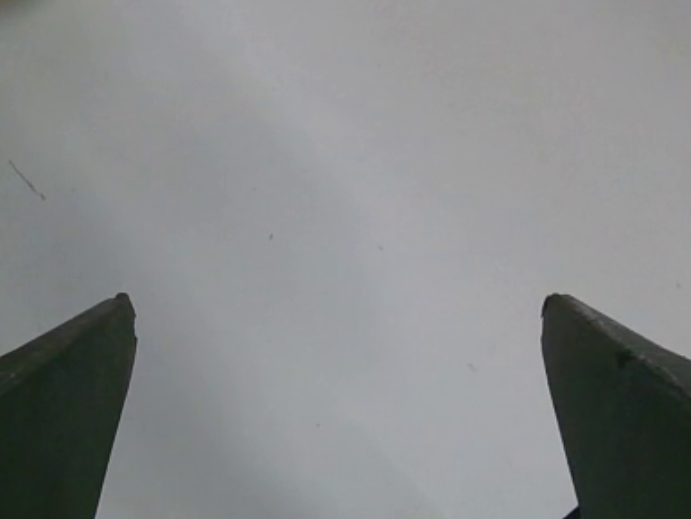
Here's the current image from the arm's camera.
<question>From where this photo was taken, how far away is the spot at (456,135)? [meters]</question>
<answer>approx. 0.360 meters</answer>
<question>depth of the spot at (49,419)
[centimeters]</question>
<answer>approx. 10.7 centimeters</answer>
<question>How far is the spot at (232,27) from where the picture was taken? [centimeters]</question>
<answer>approx. 34.7 centimeters</answer>
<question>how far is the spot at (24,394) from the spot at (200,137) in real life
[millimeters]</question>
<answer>approx. 265 millimeters</answer>
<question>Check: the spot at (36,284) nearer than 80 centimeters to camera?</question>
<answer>yes</answer>
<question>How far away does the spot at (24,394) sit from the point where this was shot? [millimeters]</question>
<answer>approx. 99 millimeters</answer>
